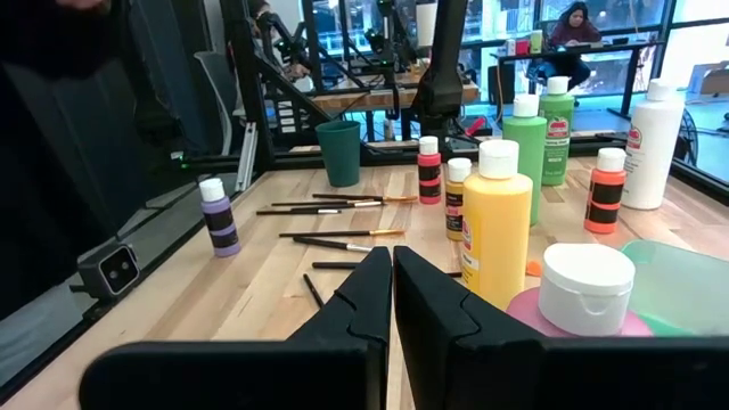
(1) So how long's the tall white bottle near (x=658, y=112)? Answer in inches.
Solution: about 6.3 inches
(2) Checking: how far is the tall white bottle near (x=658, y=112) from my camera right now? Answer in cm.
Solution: about 44.0 centimeters
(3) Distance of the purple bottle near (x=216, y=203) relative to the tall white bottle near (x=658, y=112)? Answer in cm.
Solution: about 54.6 centimeters
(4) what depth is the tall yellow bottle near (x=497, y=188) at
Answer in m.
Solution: about 0.259 meters
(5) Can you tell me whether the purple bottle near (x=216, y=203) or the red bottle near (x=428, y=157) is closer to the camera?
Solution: the purple bottle
